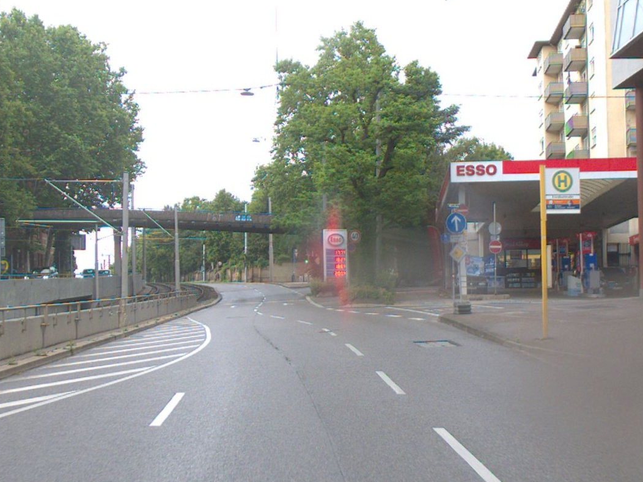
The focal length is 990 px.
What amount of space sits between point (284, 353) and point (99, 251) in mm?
53558

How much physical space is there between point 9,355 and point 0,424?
790 cm

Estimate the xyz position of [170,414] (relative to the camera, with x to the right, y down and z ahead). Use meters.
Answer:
(-1.70, 1.88, 11.11)

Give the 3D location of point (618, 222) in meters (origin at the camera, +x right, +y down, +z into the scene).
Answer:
(22.73, -1.30, 75.78)

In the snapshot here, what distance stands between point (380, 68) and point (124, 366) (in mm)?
35619

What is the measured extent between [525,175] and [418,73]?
6958 mm

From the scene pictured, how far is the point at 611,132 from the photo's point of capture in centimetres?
7631

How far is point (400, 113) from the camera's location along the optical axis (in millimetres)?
46214

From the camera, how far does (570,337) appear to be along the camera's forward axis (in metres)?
19.6

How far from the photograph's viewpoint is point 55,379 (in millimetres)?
15171

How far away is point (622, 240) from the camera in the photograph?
75.7 m

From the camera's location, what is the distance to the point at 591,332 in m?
20.3

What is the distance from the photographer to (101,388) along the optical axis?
1376 cm

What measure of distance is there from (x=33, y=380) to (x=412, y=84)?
35.1 metres

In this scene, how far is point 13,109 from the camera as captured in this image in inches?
2982

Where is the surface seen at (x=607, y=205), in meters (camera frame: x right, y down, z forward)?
(18.17, -2.14, 62.88)

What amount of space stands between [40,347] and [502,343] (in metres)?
9.25

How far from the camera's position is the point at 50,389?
44.8 ft
